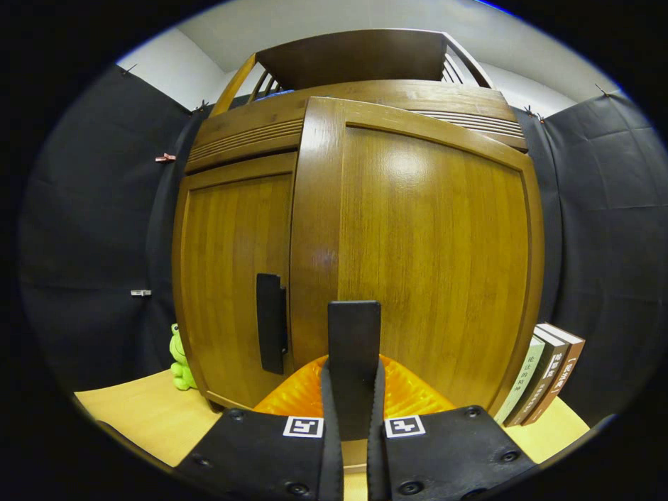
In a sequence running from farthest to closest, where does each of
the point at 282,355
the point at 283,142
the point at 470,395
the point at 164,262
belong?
the point at 164,262, the point at 283,142, the point at 282,355, the point at 470,395

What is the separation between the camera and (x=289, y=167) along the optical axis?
0.283m

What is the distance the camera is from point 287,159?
0.285m

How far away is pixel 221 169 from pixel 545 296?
113.8cm

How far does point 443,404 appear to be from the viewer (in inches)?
2.75

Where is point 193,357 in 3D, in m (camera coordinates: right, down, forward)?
(-0.277, 0.229, 0.332)

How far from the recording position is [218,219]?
31.4cm

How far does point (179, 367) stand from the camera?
17.35 inches

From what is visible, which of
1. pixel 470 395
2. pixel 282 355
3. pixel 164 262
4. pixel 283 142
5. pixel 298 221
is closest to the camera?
pixel 298 221

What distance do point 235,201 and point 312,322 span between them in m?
0.243

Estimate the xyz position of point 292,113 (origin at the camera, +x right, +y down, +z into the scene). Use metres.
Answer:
(-0.069, -0.239, 0.289)

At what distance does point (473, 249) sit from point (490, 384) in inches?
7.88

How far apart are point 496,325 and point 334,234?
0.638ft

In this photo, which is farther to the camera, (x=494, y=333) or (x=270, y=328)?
(x=270, y=328)

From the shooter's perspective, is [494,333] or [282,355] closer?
[494,333]

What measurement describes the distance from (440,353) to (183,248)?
406mm

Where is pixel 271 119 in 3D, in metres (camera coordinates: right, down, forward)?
(-0.105, -0.237, 0.299)

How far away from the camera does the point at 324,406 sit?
0.253 feet

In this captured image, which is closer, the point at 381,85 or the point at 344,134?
the point at 344,134

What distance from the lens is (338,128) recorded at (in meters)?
0.152

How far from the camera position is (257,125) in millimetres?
305

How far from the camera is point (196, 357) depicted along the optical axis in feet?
1.090

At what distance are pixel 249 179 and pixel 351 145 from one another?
0.197 metres
